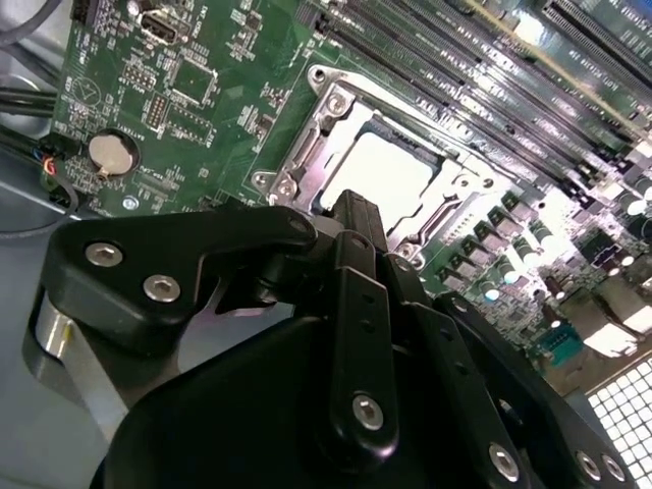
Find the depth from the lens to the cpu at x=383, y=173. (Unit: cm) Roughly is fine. 19
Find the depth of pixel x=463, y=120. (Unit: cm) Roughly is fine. 18
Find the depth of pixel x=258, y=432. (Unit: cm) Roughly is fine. 6
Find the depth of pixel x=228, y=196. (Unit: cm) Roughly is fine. 20
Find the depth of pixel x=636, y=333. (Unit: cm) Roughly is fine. 21
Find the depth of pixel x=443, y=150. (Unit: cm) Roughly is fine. 18
